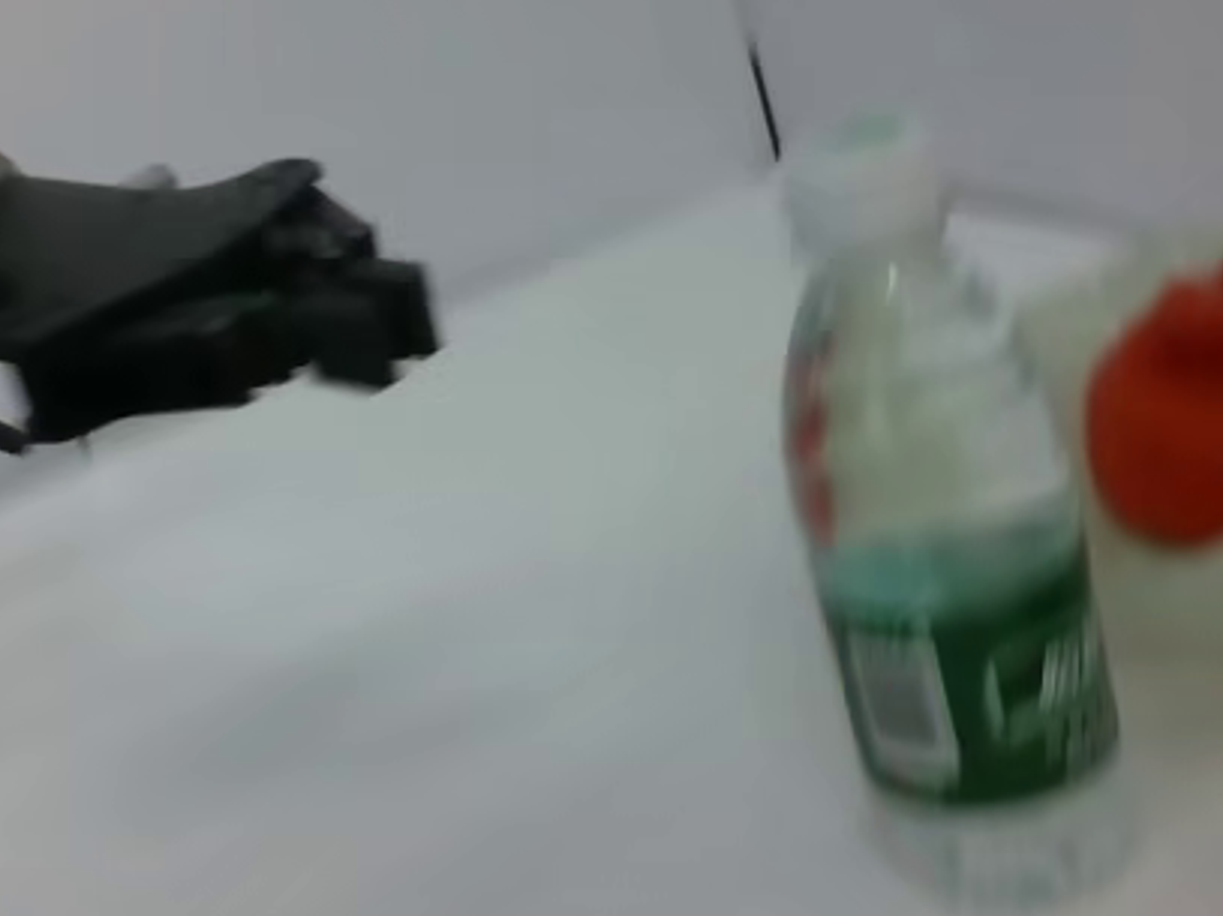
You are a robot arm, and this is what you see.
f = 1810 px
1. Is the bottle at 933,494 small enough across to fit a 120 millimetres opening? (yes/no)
yes
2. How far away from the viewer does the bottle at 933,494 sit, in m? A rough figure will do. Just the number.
0.36
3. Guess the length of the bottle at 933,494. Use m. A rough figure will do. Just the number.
0.17
